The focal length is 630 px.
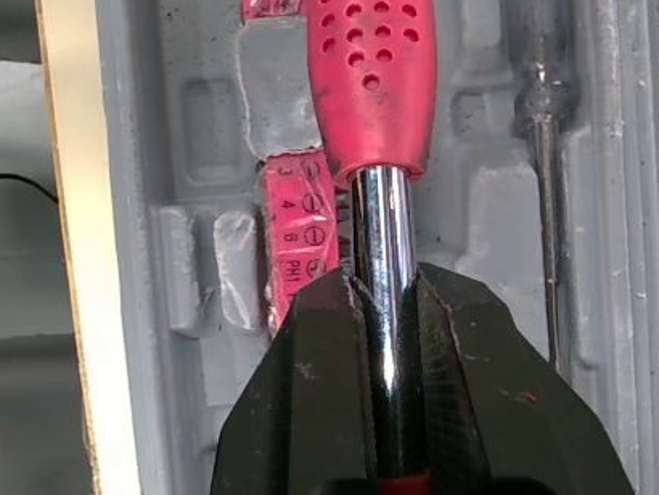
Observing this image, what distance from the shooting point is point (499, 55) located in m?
0.147

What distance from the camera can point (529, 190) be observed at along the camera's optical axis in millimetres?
146

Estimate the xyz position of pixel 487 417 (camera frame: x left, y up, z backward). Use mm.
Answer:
(-16, -17, -62)

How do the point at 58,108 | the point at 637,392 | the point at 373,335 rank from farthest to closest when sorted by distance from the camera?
the point at 58,108 > the point at 637,392 > the point at 373,335

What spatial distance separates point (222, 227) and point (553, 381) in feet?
0.332

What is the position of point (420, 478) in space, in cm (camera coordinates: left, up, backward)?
(-1.2, -3.0, -8.2)

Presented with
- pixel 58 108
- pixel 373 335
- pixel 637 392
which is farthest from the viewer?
pixel 58 108

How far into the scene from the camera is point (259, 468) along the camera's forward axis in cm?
6.2

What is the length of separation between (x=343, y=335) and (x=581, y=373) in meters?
0.094

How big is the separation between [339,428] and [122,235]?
106mm

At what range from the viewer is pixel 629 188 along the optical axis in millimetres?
141

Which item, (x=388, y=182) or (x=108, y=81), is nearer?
(x=388, y=182)

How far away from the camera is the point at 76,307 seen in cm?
17.5

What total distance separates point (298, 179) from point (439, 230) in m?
0.036

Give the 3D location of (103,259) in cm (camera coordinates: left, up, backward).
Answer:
(6.1, -0.3, -17.0)

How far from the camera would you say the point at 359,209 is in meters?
0.096

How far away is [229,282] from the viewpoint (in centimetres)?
15.4

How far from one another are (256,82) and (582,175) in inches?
3.09

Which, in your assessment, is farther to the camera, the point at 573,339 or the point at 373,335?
the point at 573,339

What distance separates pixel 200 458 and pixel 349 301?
0.097m

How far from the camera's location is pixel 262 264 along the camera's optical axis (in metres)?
0.154

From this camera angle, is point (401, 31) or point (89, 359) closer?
point (401, 31)

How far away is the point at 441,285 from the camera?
0.087 metres
